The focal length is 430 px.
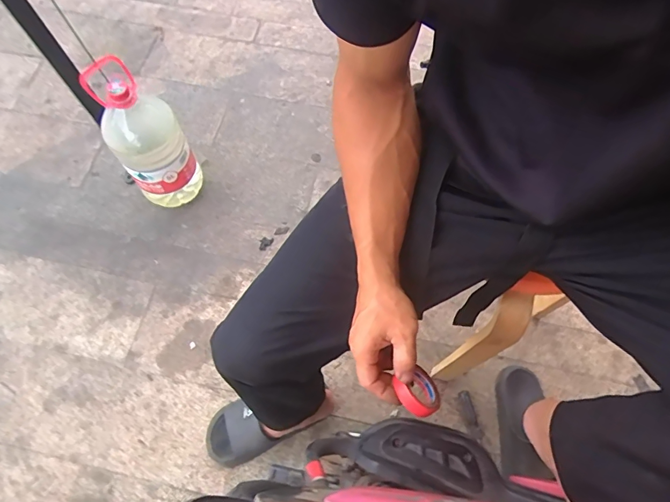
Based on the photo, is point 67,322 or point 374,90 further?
point 67,322

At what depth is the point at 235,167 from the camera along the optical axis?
3.735 feet

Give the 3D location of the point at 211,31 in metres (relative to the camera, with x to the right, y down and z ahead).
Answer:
(-0.381, -0.675, 1.333)

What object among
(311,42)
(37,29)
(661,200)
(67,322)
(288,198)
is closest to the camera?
(661,200)

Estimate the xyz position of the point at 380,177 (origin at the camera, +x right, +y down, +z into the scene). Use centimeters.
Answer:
(4.6, -7.5, 43.7)

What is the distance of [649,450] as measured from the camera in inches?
14.98

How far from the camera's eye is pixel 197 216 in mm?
1046

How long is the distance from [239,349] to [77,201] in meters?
0.773

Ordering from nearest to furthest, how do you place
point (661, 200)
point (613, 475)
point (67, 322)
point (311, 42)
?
point (661, 200)
point (613, 475)
point (67, 322)
point (311, 42)

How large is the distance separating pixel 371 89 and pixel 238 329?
1.012 feet

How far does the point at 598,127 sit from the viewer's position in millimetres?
319

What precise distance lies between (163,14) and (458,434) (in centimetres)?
145.6

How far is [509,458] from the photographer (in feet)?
2.678

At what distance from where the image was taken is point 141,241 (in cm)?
102.8

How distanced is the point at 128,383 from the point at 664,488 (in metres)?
0.891

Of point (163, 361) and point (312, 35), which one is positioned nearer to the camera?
point (163, 361)

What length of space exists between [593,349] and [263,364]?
2.616 feet

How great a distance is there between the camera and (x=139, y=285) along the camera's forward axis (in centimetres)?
98.9

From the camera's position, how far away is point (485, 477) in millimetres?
568

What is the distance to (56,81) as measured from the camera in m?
1.162

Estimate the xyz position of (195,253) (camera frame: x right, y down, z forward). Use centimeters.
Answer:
(-32.8, 0.7, 102.0)

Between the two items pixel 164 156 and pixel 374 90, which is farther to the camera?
pixel 164 156

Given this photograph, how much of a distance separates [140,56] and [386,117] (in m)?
1.131
